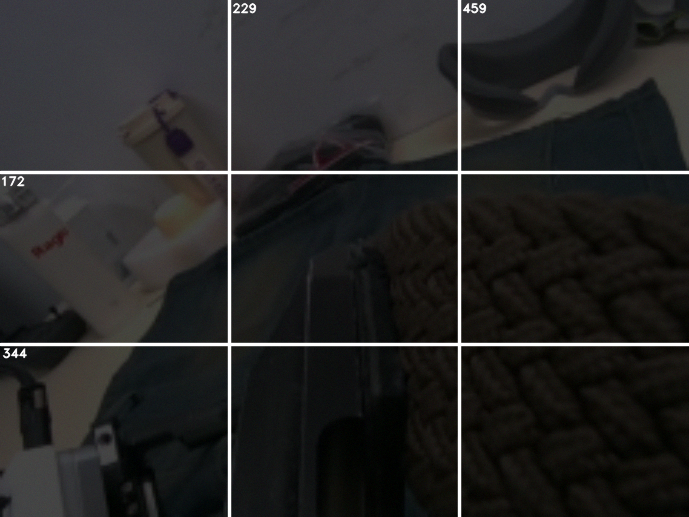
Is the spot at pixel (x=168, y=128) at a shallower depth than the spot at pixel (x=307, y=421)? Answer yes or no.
No.
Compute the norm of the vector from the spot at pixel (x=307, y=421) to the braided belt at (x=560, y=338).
Just about 1.2 inches.
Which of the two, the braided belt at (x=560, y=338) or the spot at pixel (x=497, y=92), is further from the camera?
The more distant is the spot at pixel (x=497, y=92).
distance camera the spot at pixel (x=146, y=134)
About 26.1 inches.
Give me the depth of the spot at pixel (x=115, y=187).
32.5 inches, roughly.
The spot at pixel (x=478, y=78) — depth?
I'd estimate 22.0 inches.
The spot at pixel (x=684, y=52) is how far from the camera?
Looks like 17.2 inches.
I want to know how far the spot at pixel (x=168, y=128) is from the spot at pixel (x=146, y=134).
The distance is about 1.2 inches.
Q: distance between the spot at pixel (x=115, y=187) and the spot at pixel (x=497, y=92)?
Roughly 23.6 inches.
